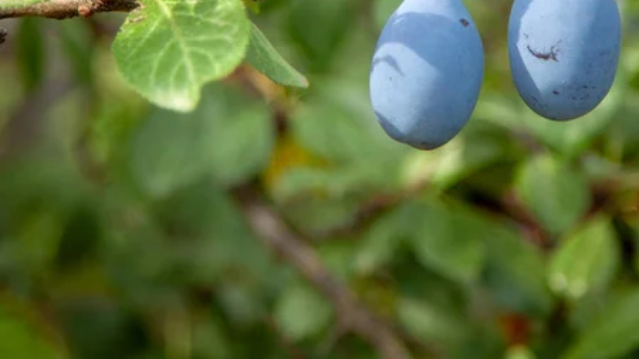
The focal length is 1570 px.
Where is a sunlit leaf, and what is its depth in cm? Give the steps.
Pixel: (181, 43)
Opposite edges: (124, 77), (242, 6)
Span in pixels = √((242 - 124)² + (77 - 6)²) = 138 px
Actual span ≈ 3.2 cm
Distance = focal length × actual span / span in pixels = 1570 × 3.2 / 138 = 36.4 cm
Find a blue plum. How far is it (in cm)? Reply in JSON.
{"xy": [426, 68], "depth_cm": 38.8}
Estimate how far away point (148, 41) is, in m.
0.37
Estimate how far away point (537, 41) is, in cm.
39.3
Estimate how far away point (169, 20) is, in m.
0.37
